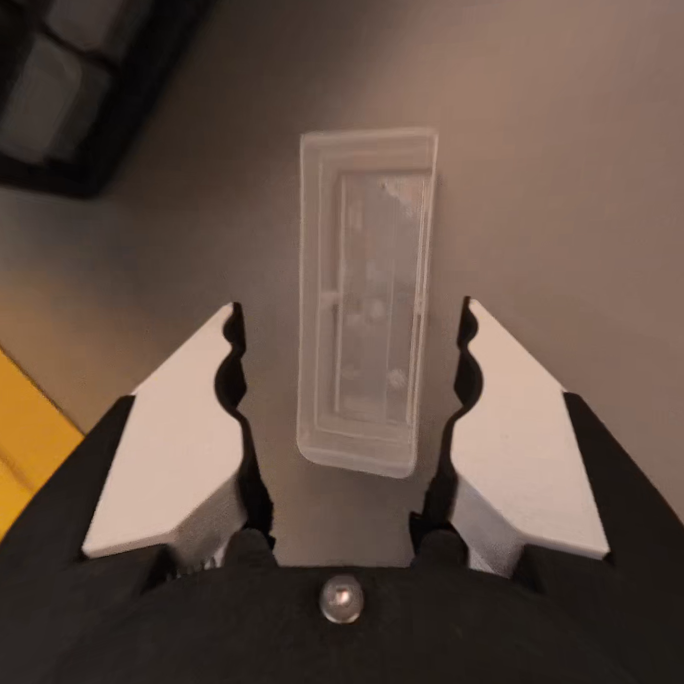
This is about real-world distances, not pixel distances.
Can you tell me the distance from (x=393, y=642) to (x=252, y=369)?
191 mm

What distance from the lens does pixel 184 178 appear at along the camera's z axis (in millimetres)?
218

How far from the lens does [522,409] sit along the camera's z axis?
0.273 feet

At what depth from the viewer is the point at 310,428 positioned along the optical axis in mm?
222

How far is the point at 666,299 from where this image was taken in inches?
6.29

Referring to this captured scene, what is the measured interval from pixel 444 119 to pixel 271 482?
22.1 cm

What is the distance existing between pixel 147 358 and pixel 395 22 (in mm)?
231

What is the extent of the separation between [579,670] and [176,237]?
24.2cm

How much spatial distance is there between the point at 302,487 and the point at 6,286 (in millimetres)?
249

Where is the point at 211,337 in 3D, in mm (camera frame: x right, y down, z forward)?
(-37, -1, 111)

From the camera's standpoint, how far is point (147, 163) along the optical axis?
223 mm

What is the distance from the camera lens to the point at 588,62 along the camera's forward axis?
153 mm

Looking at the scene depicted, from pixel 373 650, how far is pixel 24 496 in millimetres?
255

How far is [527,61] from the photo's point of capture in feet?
0.521

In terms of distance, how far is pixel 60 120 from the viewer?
181 mm

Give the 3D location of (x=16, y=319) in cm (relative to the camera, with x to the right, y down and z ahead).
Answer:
(-23.0, -1.7, 27.5)

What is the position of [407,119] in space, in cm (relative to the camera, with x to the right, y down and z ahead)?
(3.1, -10.6, 17.7)

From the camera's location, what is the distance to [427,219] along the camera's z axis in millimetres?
183
